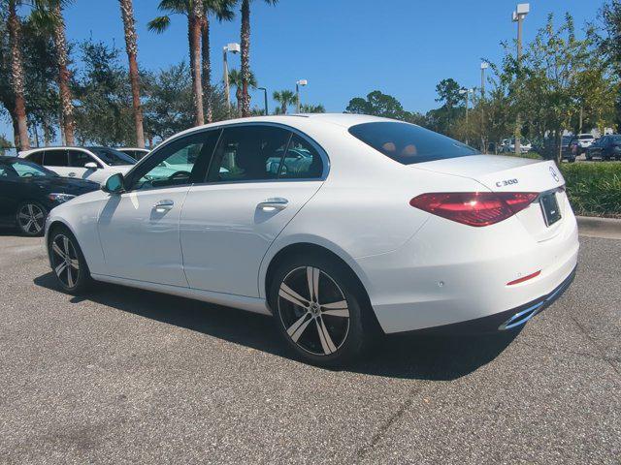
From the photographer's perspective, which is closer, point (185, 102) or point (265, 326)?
point (265, 326)

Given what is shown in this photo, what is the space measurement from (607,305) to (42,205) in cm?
866

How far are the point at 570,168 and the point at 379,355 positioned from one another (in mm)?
7558

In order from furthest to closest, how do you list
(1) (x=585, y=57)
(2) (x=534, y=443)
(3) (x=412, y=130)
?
(1) (x=585, y=57) → (3) (x=412, y=130) → (2) (x=534, y=443)

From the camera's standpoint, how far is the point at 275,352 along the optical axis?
3664mm

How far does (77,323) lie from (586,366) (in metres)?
4.00

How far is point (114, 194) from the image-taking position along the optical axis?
15.1 feet

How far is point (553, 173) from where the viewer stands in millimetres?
3432

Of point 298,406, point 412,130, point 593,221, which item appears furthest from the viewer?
point 593,221

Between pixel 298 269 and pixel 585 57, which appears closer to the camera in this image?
pixel 298 269

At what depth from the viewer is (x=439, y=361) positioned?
133 inches

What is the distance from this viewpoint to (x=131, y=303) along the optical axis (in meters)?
5.00

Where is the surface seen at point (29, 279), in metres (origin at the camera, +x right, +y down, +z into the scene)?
(-3.35, 0.56, 6.09)

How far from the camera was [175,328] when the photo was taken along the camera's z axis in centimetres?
424

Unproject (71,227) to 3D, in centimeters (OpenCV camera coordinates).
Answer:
(-234, -5, 500)

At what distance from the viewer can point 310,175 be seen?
3.37 meters

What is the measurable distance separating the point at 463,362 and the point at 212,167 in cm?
234

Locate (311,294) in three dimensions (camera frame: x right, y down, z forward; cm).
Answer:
(1, 40, 326)

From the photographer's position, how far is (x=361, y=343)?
312 cm

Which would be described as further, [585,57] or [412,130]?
[585,57]

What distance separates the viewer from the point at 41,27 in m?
17.2

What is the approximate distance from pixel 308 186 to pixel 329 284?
0.65 meters

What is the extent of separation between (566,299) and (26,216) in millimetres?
8609
